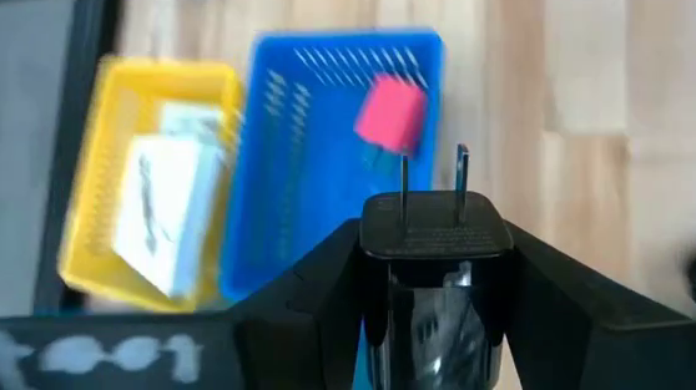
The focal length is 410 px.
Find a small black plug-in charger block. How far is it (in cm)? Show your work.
Location: (435, 239)
Endpoints: (362, 266), (512, 266)
Size in the image = 512 − 362 = 150 px
True size ≈ 2.8 cm
Distance from the camera = focal length × true size / size in the image = 410 × 2.8 / 150 = 7.7 cm
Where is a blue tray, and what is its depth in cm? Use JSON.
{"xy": [306, 180], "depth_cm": 27.4}
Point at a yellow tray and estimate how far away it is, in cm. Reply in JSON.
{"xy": [139, 84], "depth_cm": 28.6}
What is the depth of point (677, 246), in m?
0.206
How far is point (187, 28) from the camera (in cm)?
32.8
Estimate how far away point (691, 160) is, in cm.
20.8
